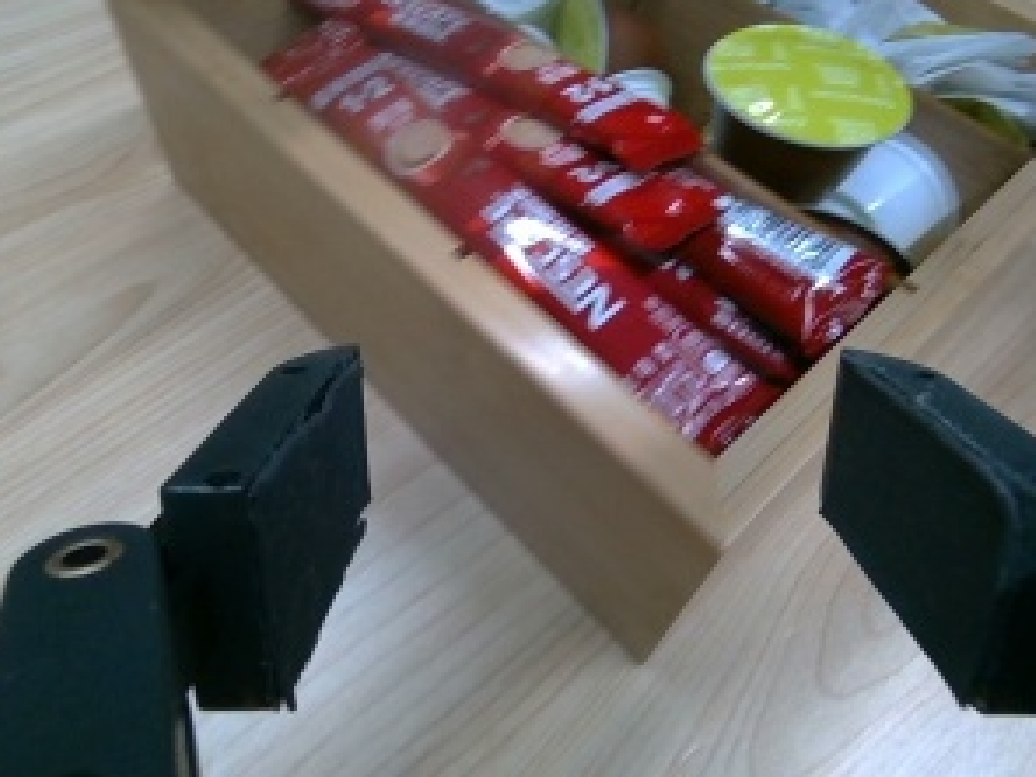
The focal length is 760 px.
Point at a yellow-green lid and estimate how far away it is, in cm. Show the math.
Position in the image: (799, 82)
Endpoints: (708, 85), (904, 85)
Size in the image = 904 − 708 = 196 px
Physical size ≈ 5.3 cm
Depth = focal length × physical size / size in the image = 760 × 5.3 / 196 = 20.6 cm
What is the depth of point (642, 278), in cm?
16.5
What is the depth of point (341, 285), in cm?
20.0
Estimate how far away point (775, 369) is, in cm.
16.9
